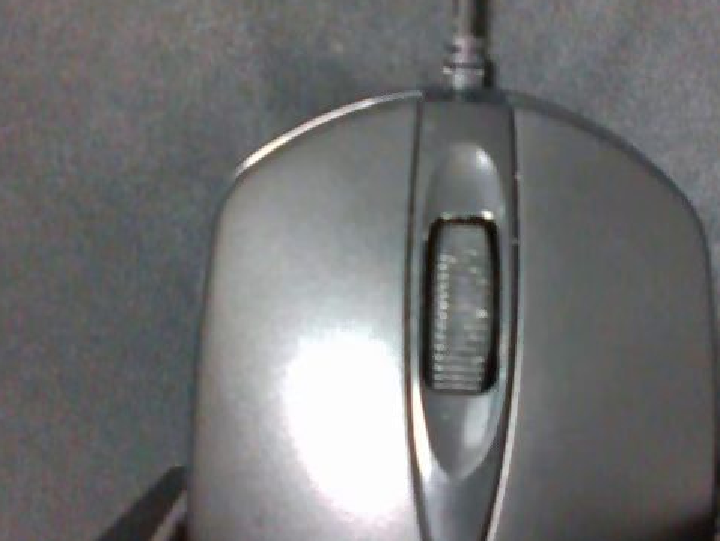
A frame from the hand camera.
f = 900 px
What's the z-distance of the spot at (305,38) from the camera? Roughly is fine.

Somewhere near 0.12 meters.

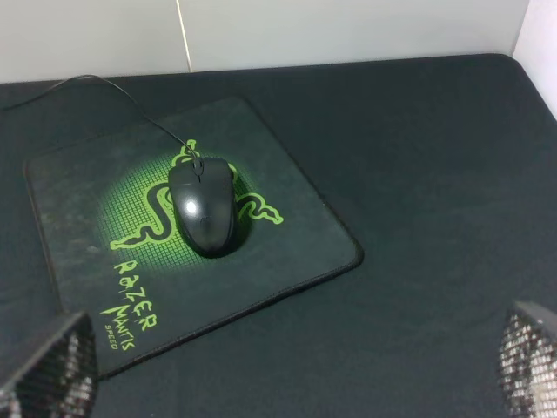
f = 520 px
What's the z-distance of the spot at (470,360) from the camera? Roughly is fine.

Somewhere near 0.38 meters.

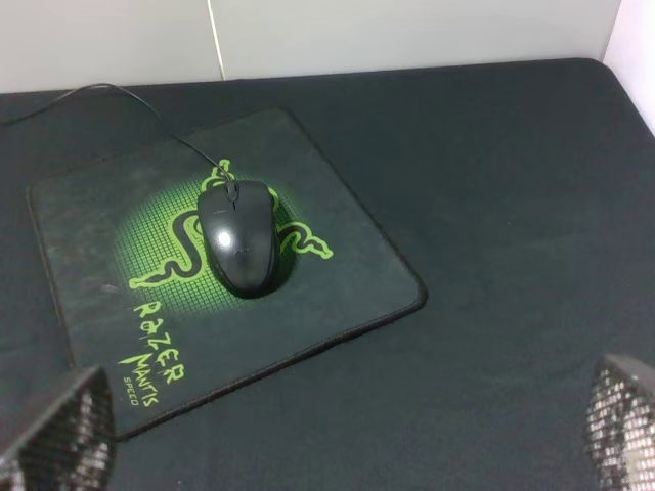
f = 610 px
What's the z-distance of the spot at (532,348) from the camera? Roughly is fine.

Somewhere near 0.41 meters.

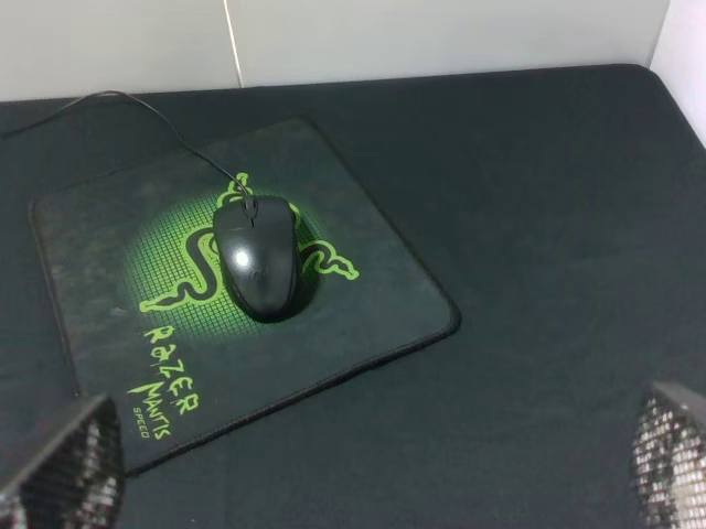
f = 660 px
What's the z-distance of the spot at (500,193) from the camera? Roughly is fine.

Somewhere near 0.53 meters.

